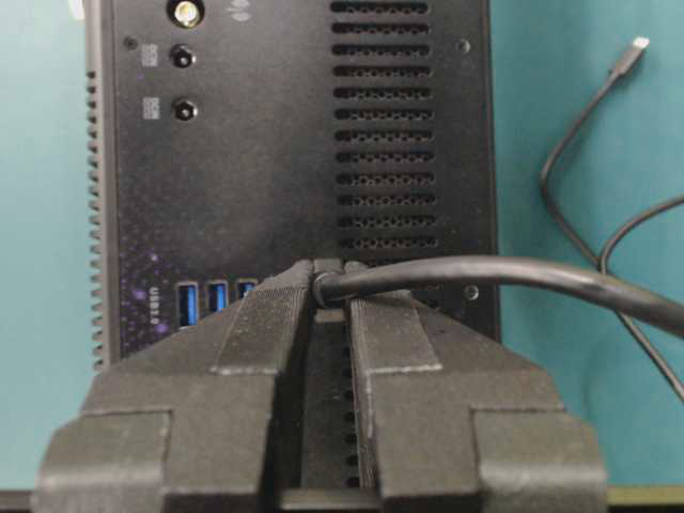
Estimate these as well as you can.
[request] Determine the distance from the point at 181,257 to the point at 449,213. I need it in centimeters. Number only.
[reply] 7.5
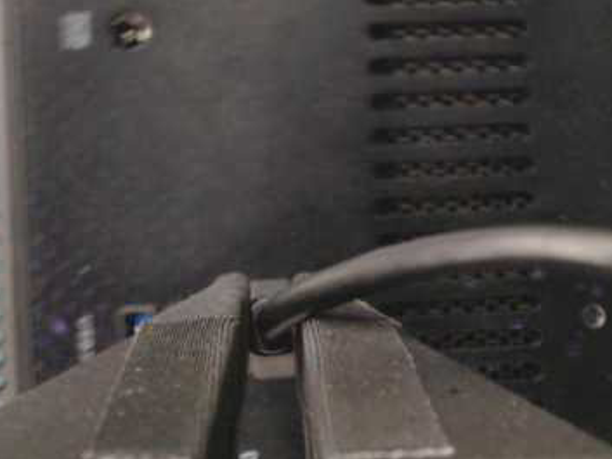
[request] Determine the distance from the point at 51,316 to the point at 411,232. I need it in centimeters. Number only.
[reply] 6.3
